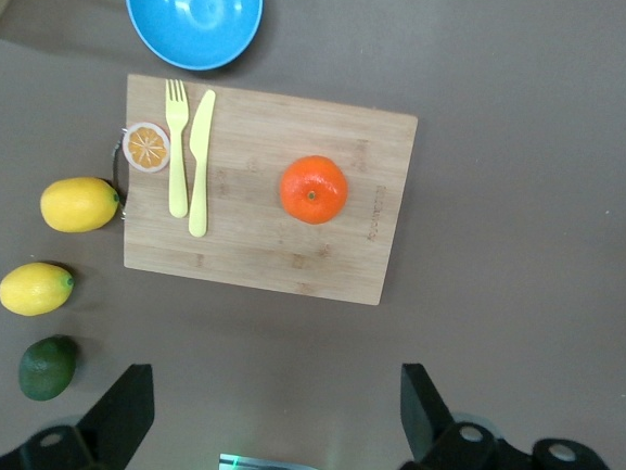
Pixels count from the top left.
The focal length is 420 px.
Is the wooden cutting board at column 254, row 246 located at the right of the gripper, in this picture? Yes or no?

No.

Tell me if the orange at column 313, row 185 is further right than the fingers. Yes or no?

Yes.

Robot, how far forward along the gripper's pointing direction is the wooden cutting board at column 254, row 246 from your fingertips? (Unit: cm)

35.6 cm.

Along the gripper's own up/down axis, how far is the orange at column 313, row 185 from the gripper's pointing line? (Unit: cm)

6.8 cm up.

